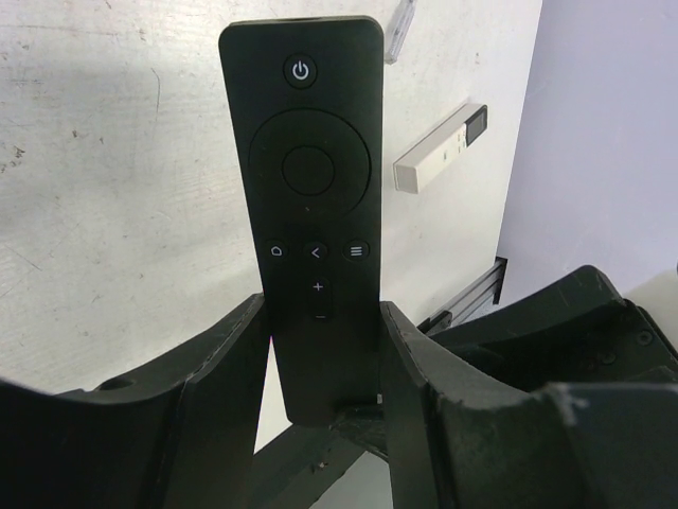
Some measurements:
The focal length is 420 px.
The estimated depth of point 202,409 from the camera is 3.1 in.
The estimated depth of point 418,229 from the camera is 18.4 in.
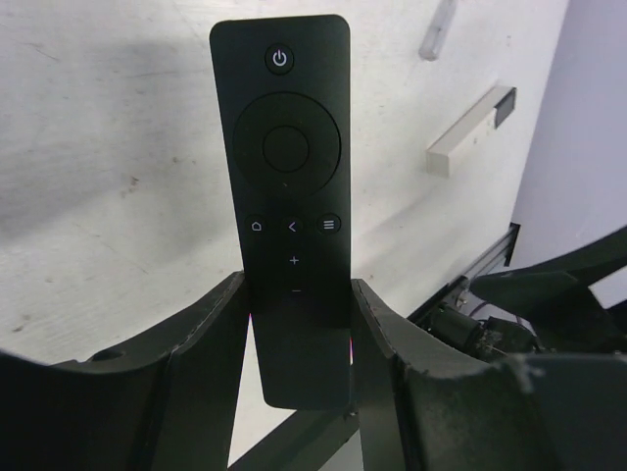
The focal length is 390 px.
The estimated depth of point 417,204 from the camera is 16.3 in.
The estimated depth of point 123,204 from the camera is 7.5 in.
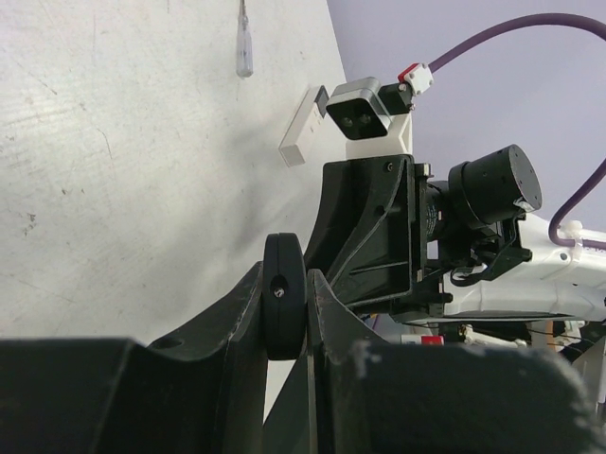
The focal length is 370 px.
The estimated depth of point 529,335 from the camera is 33.8 in.
The estimated depth of point 510,283 from the camera is 17.8 in.
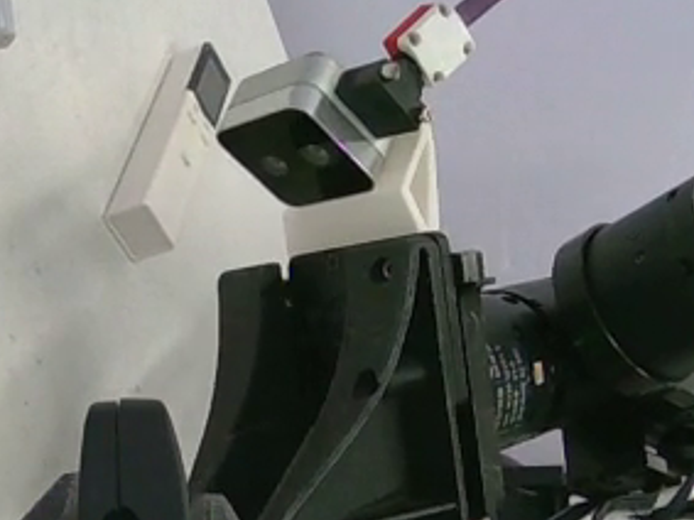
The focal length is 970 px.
The estimated depth of point 641,131 from the camera is 29.9 in.
The estimated depth of point 400,459 from the camera is 10.8 in.
